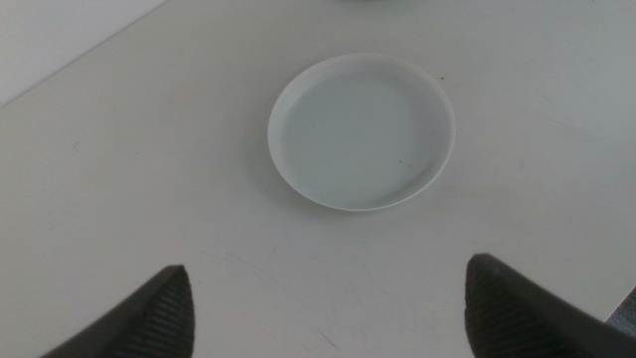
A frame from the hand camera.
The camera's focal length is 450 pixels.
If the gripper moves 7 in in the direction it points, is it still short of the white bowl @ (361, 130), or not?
yes
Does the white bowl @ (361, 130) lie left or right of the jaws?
right
